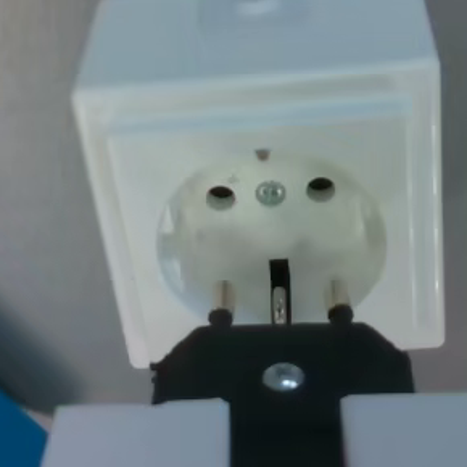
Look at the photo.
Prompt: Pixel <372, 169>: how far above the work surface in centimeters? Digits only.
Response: 5

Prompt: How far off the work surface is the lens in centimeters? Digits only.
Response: 19

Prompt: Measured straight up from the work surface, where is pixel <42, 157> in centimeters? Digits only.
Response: 0

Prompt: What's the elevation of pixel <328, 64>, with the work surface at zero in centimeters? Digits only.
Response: 4

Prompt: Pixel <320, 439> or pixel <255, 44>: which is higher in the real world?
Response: pixel <320, 439>

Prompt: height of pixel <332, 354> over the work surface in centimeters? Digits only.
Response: 10

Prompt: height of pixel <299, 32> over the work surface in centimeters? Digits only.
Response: 3

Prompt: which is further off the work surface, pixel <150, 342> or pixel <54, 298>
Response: pixel <150, 342>

